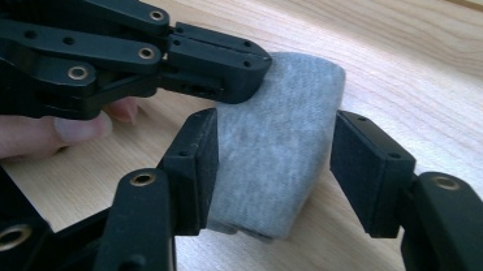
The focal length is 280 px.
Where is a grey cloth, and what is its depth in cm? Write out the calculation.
Pixel: (276, 127)
Opposite edges: (247, 232), (290, 53)
Size in pixels = sqrt((290 - 247)^2 + (232 - 53)^2) = 184 px
Real size: about 7.0 cm
Distance = focal length * real size / size in pixels = 280 * 7.0 / 184 = 10.7 cm
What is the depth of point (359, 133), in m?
0.079
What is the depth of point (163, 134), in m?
0.156
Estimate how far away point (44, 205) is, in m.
0.154
